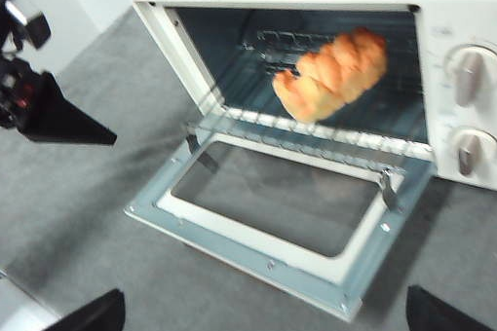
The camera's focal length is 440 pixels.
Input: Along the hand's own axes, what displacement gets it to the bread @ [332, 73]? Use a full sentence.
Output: To bring the fingertips to the bread @ [332, 73], the gripper must move 0.059 m to the right, 0.033 m up and 0.297 m forward.
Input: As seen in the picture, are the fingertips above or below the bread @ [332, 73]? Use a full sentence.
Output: The fingertips appear below the bread @ [332, 73] in the picture.
